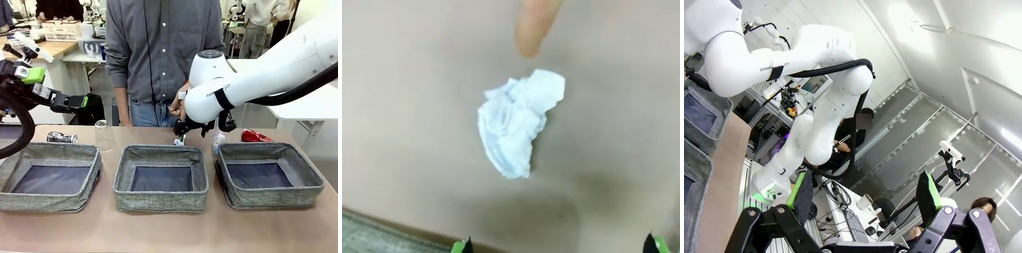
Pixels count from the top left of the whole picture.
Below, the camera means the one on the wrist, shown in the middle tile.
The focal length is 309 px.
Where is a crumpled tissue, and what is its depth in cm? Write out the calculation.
Location: (515, 121)
Endpoints: (493, 165), (534, 70)
Apparent span = √((534 - 493)² + (165 - 70)²) = 103 px
Actual span ≈ 6.4 cm
Depth = focal length × actual span / apparent span = 309 × 6.4 / 103 = 19.2 cm
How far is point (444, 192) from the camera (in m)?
0.223
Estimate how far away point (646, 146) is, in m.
0.210
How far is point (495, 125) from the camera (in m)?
0.182
